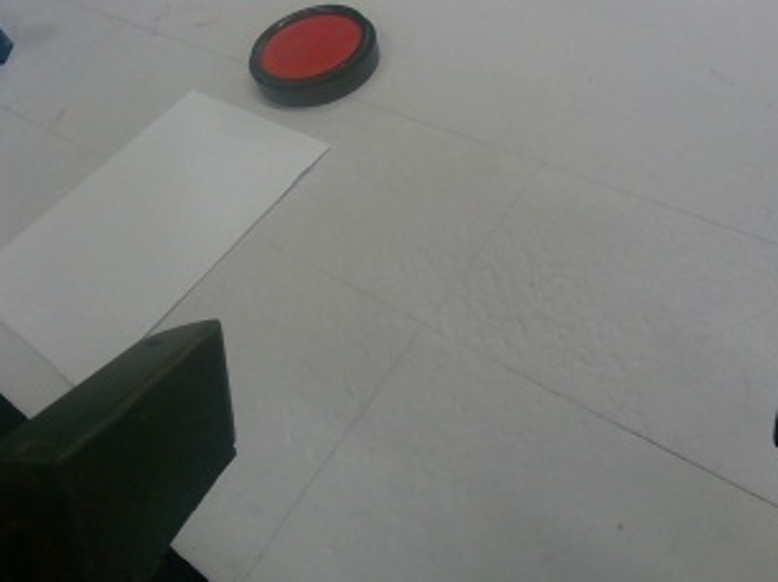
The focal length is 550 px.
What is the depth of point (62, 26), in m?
0.361
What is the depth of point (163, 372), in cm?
7.4
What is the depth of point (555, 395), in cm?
18.6
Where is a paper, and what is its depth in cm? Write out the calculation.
Position in the image: (90, 275)
Endpoints: (21, 334), (273, 124)
Span in pixels = √((273 - 21)² + (334 - 124)²) = 328 px
Real span ≈ 14.7 cm
Distance from the camera = focal length × real span / span in pixels = 550 × 14.7 / 328 = 24.6 cm
